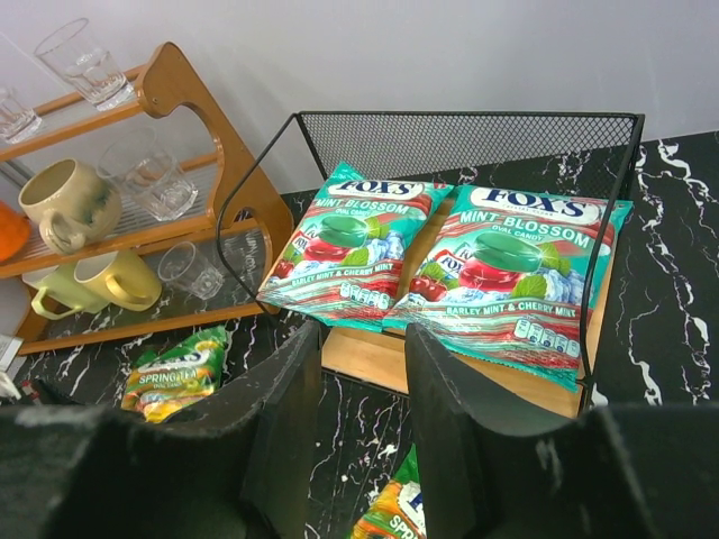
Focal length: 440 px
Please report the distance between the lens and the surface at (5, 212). 62.6 cm
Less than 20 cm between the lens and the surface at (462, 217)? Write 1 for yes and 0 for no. 0
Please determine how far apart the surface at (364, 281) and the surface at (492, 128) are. 36.5 cm
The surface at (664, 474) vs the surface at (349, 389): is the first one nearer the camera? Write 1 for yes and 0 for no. 1
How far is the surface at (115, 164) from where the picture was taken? 52.1 cm
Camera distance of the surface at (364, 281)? 33.9 cm
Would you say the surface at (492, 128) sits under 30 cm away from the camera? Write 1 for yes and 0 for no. 0
